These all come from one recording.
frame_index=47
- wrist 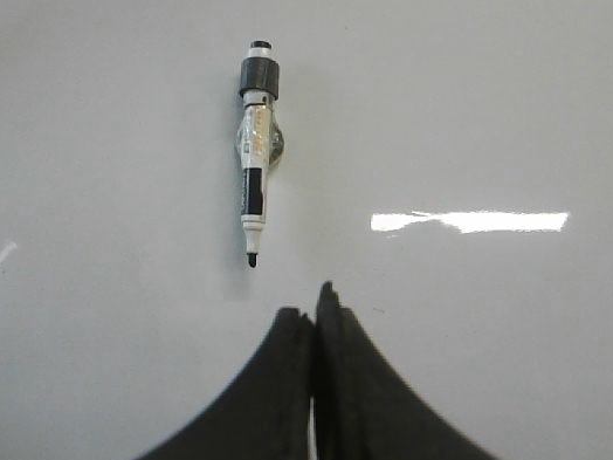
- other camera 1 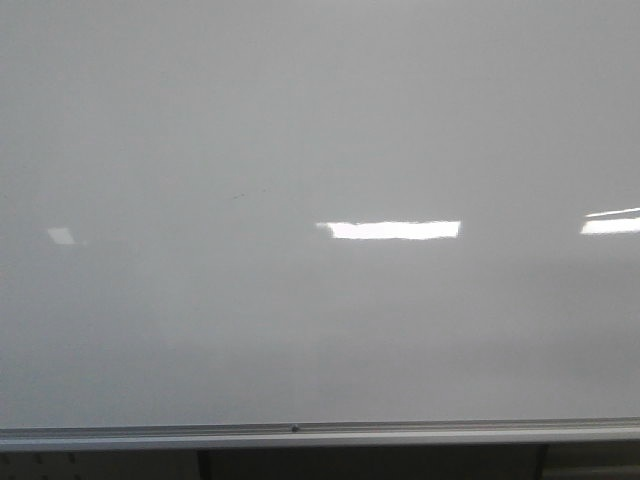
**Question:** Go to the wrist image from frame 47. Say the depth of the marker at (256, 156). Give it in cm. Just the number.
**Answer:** 34.2

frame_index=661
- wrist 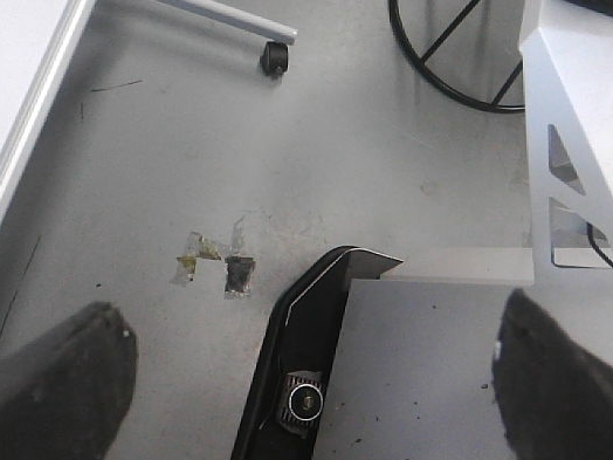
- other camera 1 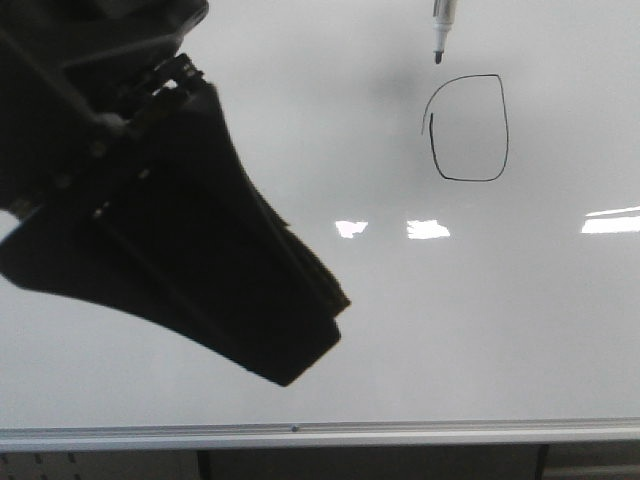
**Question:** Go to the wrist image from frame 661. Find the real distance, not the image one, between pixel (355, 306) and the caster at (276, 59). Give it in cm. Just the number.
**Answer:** 46.7

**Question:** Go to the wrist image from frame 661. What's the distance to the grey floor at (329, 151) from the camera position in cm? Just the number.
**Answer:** 109.8

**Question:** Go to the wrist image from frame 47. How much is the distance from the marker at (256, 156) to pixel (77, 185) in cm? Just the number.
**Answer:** 12.3

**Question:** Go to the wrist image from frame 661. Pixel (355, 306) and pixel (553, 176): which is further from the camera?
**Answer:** pixel (355, 306)

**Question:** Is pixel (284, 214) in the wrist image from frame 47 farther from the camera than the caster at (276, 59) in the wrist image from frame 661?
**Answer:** No.

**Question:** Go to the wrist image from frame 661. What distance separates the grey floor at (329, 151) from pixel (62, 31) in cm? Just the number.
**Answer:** 76.1

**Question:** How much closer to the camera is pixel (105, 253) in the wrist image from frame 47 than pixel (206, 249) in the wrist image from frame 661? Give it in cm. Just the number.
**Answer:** 64.9

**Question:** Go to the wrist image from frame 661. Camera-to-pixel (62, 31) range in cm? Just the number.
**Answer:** 36.3

